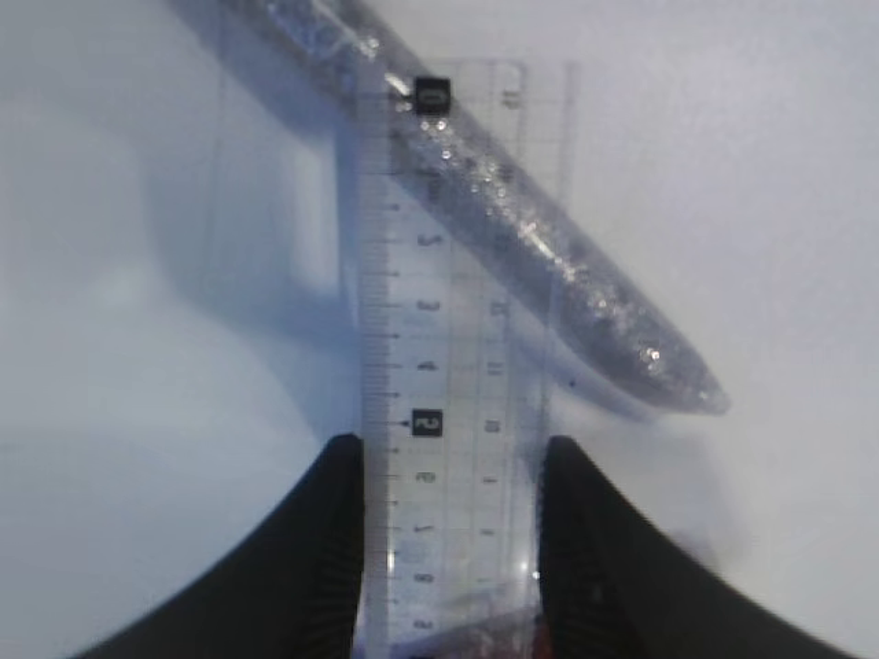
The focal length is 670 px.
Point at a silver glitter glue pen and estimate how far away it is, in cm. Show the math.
Position in the image: (492, 206)
Endpoints: (449, 231), (517, 165)
Size in pixels = sqrt((517 - 449)**2 + (231 - 165)**2) = 95 px
True size ~ 1.5 cm
Depth = focal length * true size / size in pixels = 670 * 1.5 / 95 = 10.6 cm
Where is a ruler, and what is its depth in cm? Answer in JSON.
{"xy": [453, 387], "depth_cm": 11.6}
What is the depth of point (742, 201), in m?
0.109
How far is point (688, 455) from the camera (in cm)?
12.4
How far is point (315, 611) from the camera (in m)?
0.080
